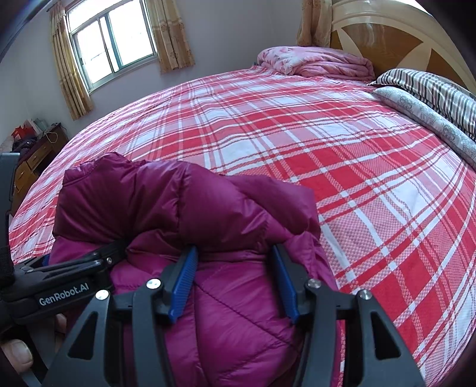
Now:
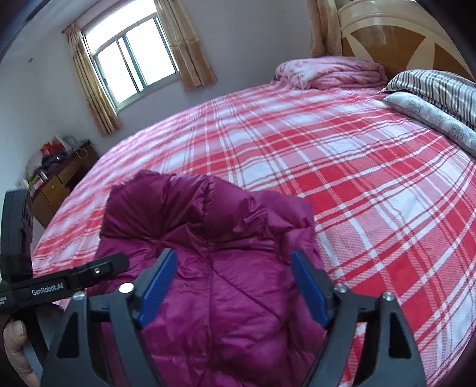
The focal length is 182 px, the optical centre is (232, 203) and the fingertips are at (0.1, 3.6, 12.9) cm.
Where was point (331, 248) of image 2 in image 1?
[337, 244]
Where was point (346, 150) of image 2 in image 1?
[339, 134]
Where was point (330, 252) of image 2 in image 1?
[337, 249]
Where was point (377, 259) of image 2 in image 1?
[390, 258]
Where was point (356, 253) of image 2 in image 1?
[367, 250]
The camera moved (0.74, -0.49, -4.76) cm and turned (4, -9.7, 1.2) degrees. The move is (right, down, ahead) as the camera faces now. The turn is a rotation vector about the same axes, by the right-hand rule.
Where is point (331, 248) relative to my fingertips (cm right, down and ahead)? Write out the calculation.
Match in image 1: (337, 244)
Lens distortion: large, but it mostly cancels out here
Without the rotation = (337, 244) rotated by (-4, 9.7, -1.2) degrees = (387, 261)
Parallax in x = 387 - 331 = 56 px
Pixels from centre = 387 - 232 = 155 px
Depth = (focal length * move right - pixels from centre * move ahead) / parallax = (182 * 0.74 - 155 * (-4.76)) / 56 = (134.68 - (-737.8)) / 56 = 872.48 / 56 = 15.6 cm
Right of the camera: about 9.7 cm
Down from the camera: about 4.3 cm
From the fingertips = (right, down, depth) - fingertips = (9.7, 4.3, 15.6) - (0.1, 3.6, 12.9) = (9.6, 0.7, 2.7) cm
Between the fingers? no
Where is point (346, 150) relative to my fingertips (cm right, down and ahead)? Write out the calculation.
Match in image 1: (339, 134)
Lens distortion: large, but it mostly cancels out here
Without the rotation = (339, 134) rotated by (-4, 9.7, -1.2) degrees = (380, 138)
Parallax in x = 380 - 346 = 34 px
Pixels from centre = 380 - 232 = 148 px
Depth = (focal length * move right - pixels from centre * move ahead) / parallax = (182 * 0.74 - 148 * (-4.76)) / 34 = (134.68 - (-704.48)) / 34 = 839.16 / 34 = 24.7 cm
Right of the camera: about 18.7 cm
Down from the camera: about -8.7 cm
From the fingertips = (right, down, depth) - fingertips = (18.7, -8.7, 24.7) - (0.1, 3.6, 12.9) = (18.6, -12.3, 11.8) cm
Between the fingers? no
